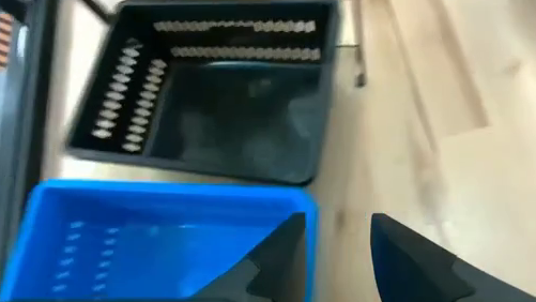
Query: Sliding the blue basket at pixel <123, 240> straight sideways out of the frame, which way is the longer trip, right or left?
Result: Right
Query: For someone looking through this camera's viewfinder, is the blue basket at pixel <123, 240> on their right or left?
Result: Left
